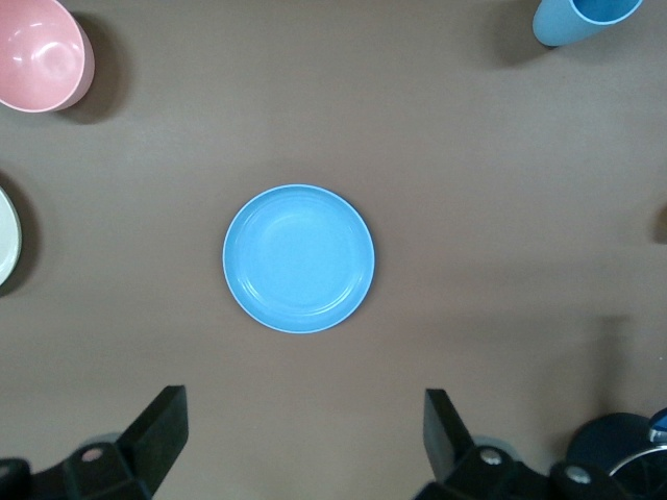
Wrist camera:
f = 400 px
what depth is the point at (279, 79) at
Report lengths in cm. Roughly 51.8 cm.
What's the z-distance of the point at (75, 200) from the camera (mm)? The depth is 549 mm.
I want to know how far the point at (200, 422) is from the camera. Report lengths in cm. Around 59.9 cm.
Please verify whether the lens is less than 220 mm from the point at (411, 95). No.
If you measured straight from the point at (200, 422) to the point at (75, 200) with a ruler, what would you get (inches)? Best guess: 14.3 in.
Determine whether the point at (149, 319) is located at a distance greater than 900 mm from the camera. No.
